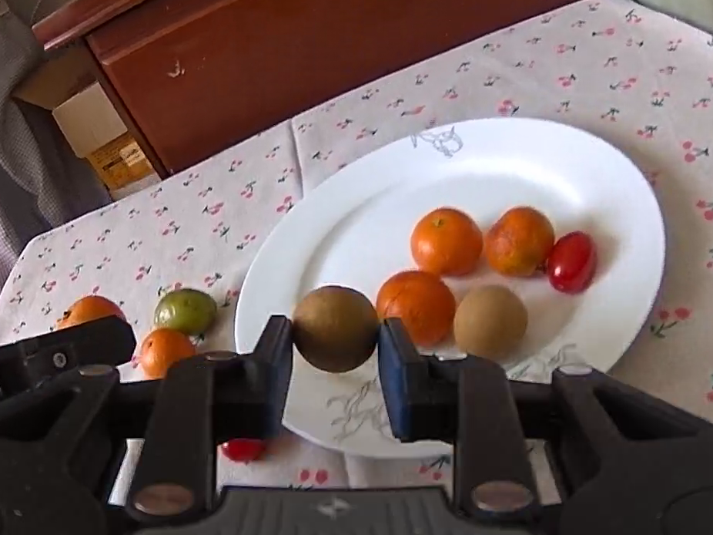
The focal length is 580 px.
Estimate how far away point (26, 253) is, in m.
0.478
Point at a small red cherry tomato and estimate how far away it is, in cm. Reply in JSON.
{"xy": [572, 260], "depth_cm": 21.3}
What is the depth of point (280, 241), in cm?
31.6
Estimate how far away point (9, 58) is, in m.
0.637
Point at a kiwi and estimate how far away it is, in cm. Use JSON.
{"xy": [333, 318], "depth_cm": 13.6}
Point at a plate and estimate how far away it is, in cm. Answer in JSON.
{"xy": [346, 235], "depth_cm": 30.9}
